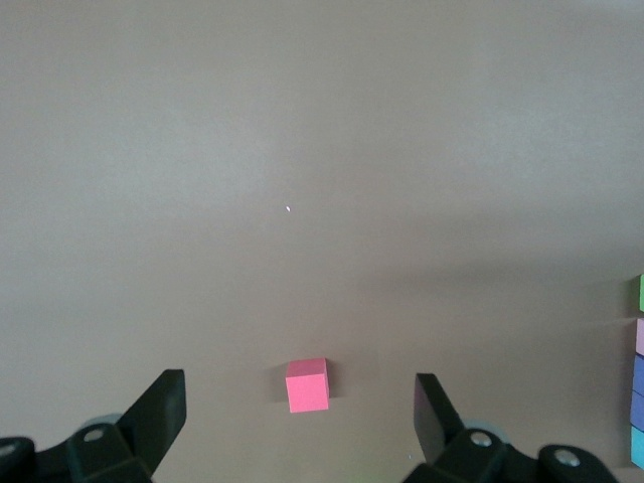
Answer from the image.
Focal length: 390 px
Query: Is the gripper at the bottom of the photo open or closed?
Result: Open
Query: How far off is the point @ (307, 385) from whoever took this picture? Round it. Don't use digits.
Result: Sixty-one centimetres.
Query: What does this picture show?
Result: A pink cube sits on a plain greyish surface between two black gripper fingers, with a row of colourful blocks partly visible at the right edge.
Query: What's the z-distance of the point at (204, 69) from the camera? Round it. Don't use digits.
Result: Fifty-nine centimetres.
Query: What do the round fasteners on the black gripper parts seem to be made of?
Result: Metal
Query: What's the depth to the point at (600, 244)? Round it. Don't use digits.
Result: Sixty-two centimetres.
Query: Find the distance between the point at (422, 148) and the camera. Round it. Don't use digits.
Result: Sixty centimetres.
